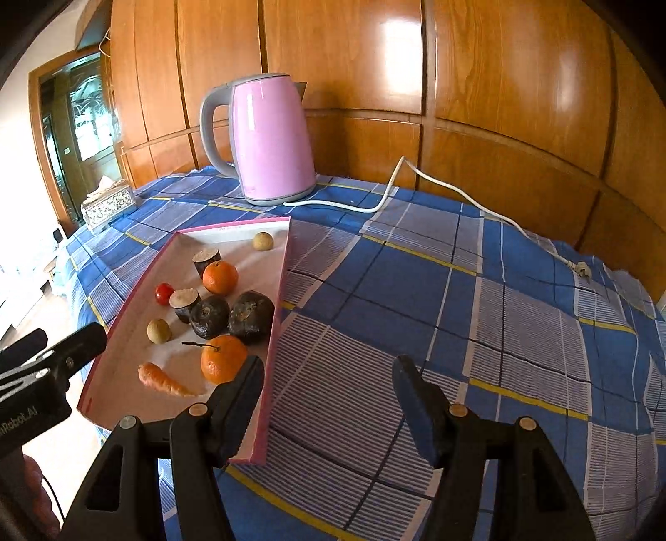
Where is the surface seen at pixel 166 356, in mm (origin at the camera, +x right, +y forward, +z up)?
(-155, 204, -63)

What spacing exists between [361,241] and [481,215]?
0.229m

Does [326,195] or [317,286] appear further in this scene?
[326,195]

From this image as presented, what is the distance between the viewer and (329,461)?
0.145 m

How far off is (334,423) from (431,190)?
0.458 m

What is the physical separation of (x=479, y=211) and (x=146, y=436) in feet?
1.608

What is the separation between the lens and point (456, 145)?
37.3 cm

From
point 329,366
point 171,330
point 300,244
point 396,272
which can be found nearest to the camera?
point 329,366

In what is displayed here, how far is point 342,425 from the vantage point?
0.165m

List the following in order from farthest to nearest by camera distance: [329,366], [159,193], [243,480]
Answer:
[159,193], [329,366], [243,480]

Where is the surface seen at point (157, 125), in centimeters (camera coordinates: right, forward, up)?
(-68.0, 68.7, 65.9)

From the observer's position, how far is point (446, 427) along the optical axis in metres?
0.067

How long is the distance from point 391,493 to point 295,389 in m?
0.107

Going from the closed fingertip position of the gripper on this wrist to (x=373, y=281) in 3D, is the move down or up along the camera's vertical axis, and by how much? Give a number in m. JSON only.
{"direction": "up", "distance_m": 0.046}

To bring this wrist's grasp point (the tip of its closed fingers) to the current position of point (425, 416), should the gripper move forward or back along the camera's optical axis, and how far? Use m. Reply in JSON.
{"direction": "back", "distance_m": 0.058}

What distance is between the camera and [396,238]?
0.336 m

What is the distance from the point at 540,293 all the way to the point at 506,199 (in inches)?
8.88

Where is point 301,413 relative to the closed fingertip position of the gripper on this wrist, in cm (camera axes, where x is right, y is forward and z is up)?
(-2.0, 4.3, -5.3)

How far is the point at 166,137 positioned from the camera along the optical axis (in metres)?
0.710

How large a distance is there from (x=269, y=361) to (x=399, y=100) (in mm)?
484

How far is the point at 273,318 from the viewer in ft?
0.675

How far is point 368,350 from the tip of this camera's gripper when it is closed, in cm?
9.3

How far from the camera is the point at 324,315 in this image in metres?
0.243

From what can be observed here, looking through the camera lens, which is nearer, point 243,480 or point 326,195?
point 243,480

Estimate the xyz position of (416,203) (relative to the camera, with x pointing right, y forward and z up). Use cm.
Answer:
(15.8, 41.6, 15.5)

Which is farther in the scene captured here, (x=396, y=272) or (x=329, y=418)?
(x=396, y=272)

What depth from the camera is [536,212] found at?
1.165 feet
